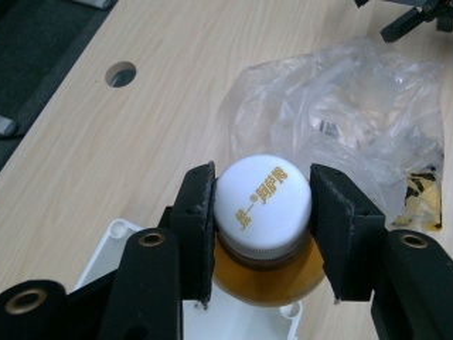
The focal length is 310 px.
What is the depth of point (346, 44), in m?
0.416
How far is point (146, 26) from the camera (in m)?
0.504
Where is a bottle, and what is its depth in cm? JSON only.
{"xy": [268, 271], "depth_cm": 9.8}
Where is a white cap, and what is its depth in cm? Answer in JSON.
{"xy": [262, 206], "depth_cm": 9.0}
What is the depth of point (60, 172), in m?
0.415
